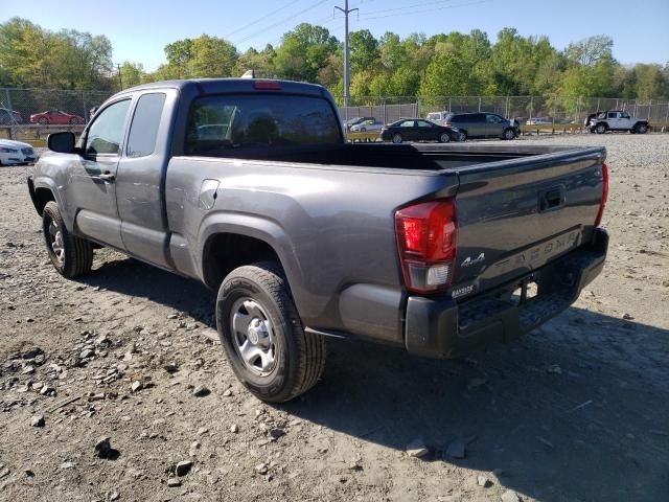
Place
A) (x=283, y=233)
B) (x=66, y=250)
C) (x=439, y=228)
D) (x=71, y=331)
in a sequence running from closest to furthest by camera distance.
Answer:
(x=439, y=228) → (x=283, y=233) → (x=71, y=331) → (x=66, y=250)

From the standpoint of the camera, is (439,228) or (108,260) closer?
(439,228)

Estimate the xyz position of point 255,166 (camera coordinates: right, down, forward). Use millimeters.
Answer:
(-453, -483, 3076)

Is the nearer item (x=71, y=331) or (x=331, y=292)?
(x=331, y=292)

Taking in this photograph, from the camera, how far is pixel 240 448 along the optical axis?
2873mm

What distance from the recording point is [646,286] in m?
5.11

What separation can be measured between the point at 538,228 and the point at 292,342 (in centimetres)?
151

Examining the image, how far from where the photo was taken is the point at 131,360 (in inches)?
152

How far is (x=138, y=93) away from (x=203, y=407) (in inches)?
102

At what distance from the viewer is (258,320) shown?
10.6 feet

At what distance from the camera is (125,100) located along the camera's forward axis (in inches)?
177

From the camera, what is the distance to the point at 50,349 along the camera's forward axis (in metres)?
4.01

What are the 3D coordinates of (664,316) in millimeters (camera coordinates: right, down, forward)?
(2713, 538, 4406)

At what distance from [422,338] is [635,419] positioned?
5.02ft

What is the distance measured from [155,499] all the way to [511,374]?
2290 millimetres

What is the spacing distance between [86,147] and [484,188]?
396cm

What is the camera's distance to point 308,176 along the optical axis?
279cm

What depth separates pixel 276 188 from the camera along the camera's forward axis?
2912 mm

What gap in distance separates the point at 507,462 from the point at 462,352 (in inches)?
25.6

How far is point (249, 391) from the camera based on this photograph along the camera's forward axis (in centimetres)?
340

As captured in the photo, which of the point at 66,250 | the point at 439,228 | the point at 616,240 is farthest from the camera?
the point at 616,240

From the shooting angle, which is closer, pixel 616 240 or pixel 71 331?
pixel 71 331

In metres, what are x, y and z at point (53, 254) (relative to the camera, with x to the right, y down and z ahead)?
(-3.03, 0.04, 5.78)
